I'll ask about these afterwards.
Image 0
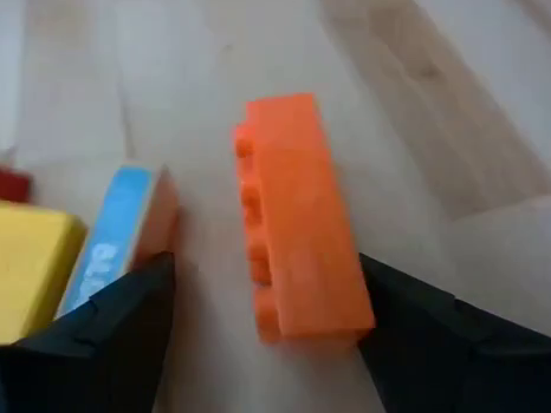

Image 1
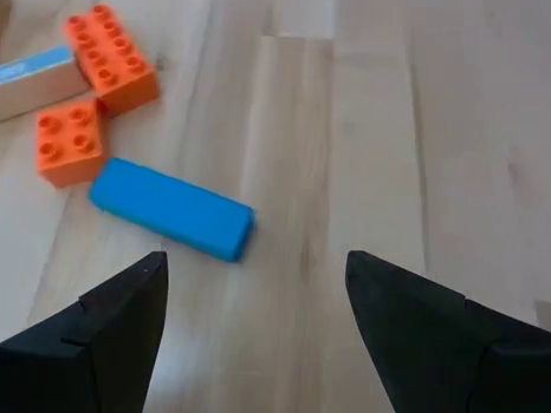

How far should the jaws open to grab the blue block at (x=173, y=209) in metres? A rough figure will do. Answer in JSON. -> {"estimate_m": 0.03}
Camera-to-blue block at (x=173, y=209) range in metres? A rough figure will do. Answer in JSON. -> {"estimate_m": 0.17}
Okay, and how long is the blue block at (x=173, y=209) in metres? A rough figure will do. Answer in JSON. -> {"estimate_m": 0.08}
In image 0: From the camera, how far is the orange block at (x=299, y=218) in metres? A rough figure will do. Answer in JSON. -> {"estimate_m": 0.09}
